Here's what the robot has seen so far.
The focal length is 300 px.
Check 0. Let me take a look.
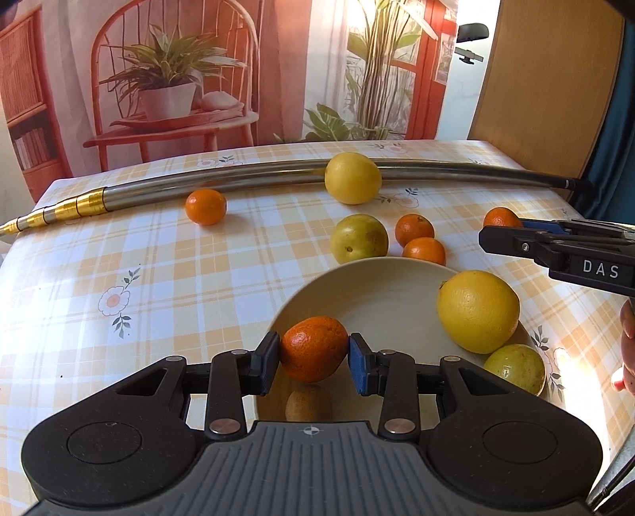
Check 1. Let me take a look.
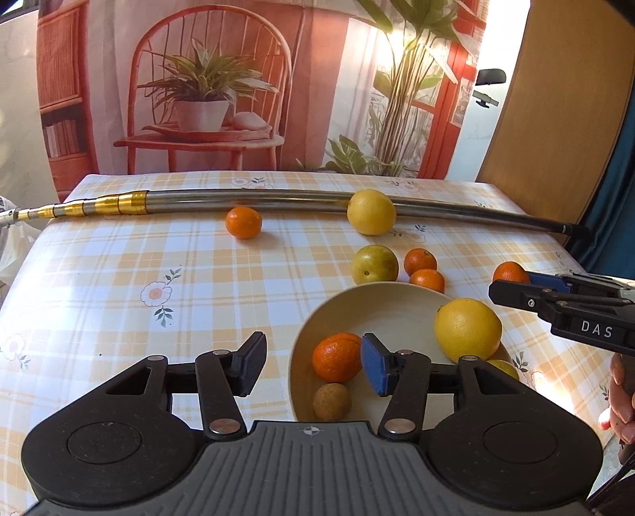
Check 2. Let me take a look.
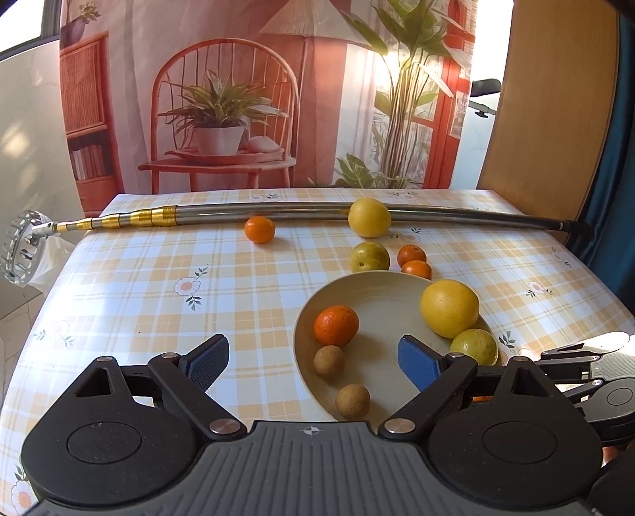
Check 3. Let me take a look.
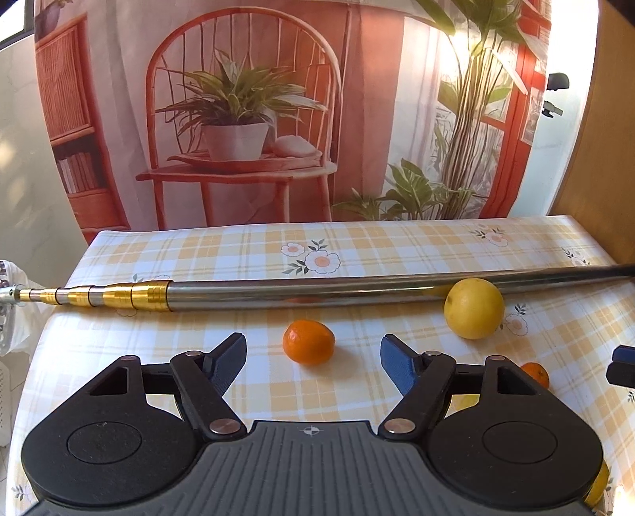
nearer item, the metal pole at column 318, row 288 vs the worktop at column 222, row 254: the metal pole
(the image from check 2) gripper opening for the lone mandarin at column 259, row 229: 1.6 inches
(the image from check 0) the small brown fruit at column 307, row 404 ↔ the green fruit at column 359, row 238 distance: 5.0 inches
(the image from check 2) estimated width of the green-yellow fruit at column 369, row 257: 1.8 inches
